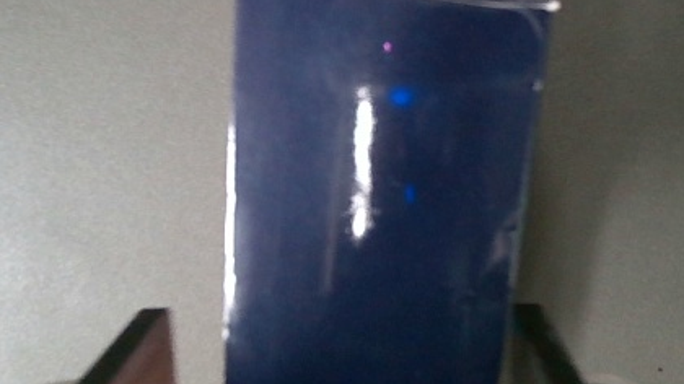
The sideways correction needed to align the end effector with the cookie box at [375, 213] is 1.1cm to the right.
